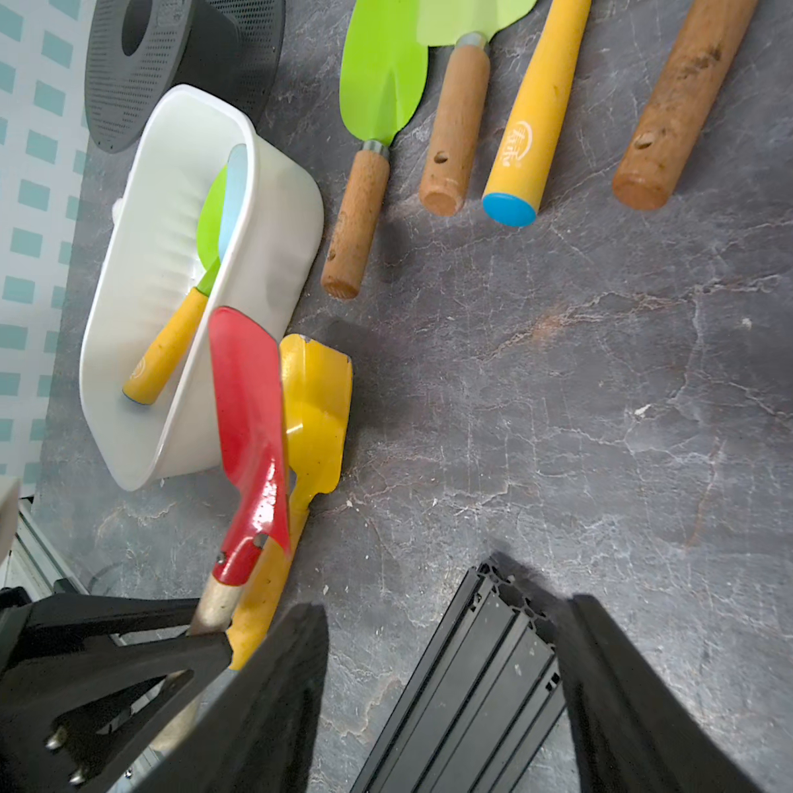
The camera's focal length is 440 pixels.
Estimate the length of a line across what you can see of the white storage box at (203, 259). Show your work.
Real size ≈ 24.1 cm
Opposite edges: (117, 482), (253, 131)
Apparent size = √((253 - 117)² + (482 - 131)²) = 376 px
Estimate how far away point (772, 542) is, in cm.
15.9
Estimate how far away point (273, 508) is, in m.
0.189
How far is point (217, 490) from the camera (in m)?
0.356
